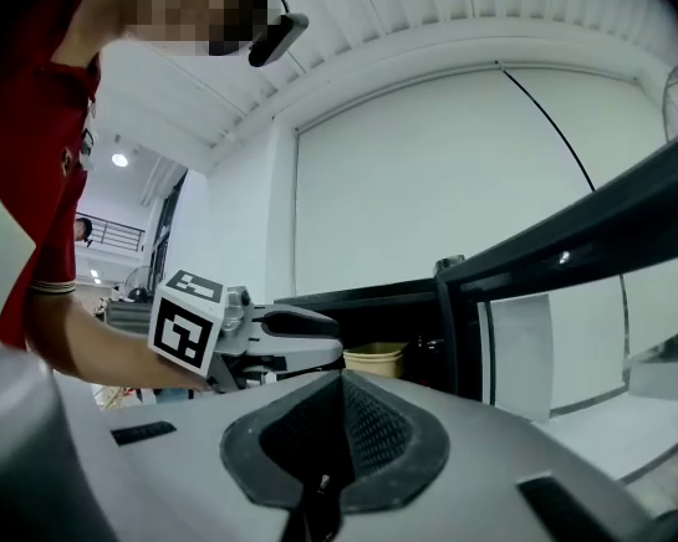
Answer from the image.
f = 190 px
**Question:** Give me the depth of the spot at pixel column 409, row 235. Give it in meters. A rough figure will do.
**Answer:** 0.89 m, roughly.

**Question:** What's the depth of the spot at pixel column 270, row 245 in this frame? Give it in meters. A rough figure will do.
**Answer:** 1.09 m or so.

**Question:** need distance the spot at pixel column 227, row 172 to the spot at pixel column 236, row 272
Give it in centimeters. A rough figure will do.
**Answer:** They're about 120 cm apart.

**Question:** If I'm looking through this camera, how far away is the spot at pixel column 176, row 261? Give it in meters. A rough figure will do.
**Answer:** Approximately 1.94 m.

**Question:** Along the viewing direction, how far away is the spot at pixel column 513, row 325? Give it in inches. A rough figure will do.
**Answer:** Looks like 5 in.

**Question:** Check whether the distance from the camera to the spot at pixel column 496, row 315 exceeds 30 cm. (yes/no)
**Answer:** no

